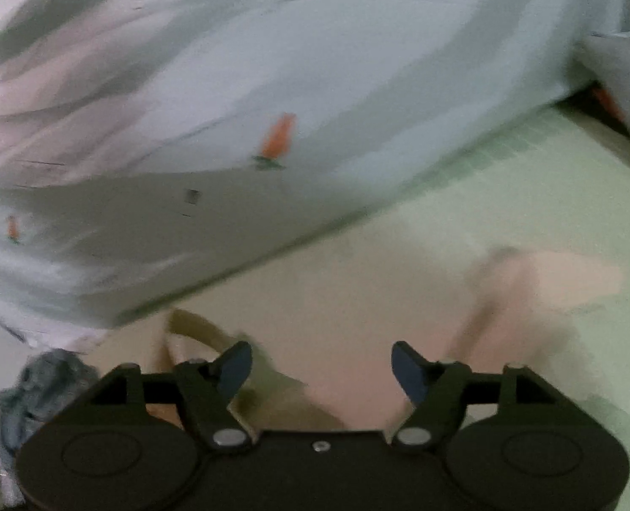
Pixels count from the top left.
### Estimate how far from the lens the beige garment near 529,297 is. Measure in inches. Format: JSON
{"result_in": 8.2}

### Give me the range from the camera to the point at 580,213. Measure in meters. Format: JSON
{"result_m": 0.231}

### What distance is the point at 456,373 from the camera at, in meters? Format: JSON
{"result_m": 0.084}

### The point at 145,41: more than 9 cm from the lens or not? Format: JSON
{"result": true}

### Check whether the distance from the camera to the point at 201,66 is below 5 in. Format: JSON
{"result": false}

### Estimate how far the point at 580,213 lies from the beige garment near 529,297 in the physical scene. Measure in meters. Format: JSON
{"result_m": 0.126}

